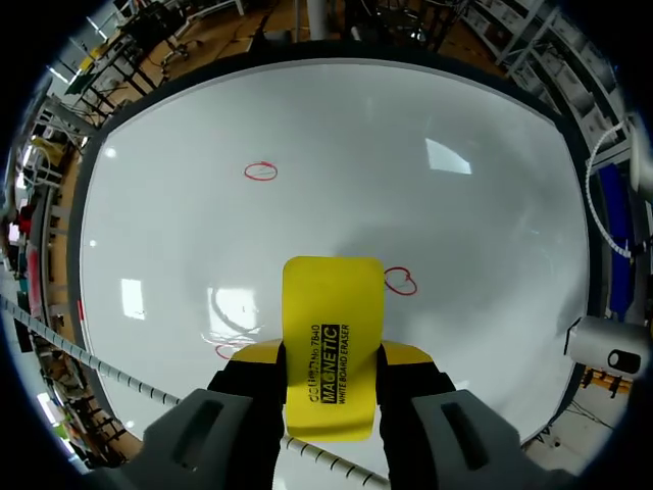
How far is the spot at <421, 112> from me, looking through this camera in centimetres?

17.6 centimeters

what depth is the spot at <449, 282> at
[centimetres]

16.3 centimeters

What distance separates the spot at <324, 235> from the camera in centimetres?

16.8 centimeters

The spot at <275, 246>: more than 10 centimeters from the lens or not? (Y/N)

Y

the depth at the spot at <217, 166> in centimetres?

17.5 centimeters

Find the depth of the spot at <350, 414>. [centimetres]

8.2 centimeters

